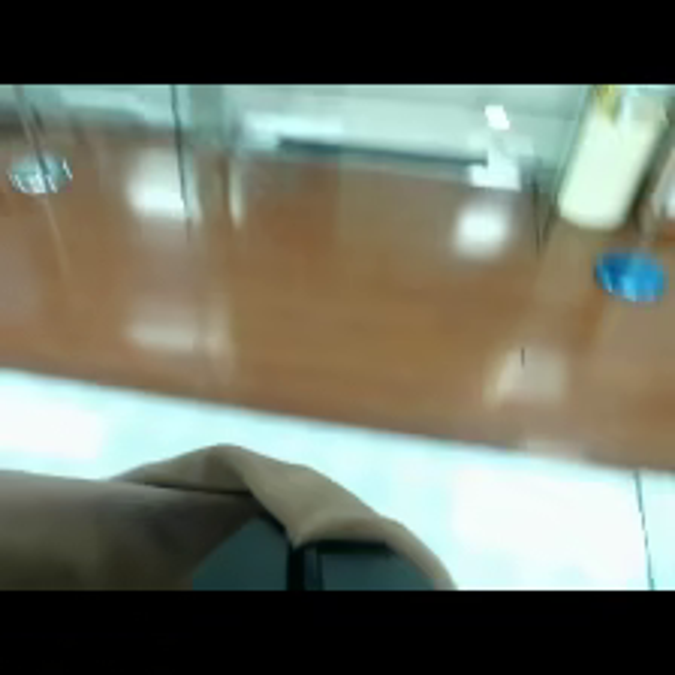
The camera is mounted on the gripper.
From where this photo was taken, how far away is point column 257, row 537, in centimetres?
15.8cm
Estimate, in the real 3D scene, the distance from point column 489, row 429 to point column 257, row 565. I need it in centimetres.
72.7cm
Please tell me the depth of point column 248, row 296 as seen from the camera. I need it in centimetres.
96.0cm
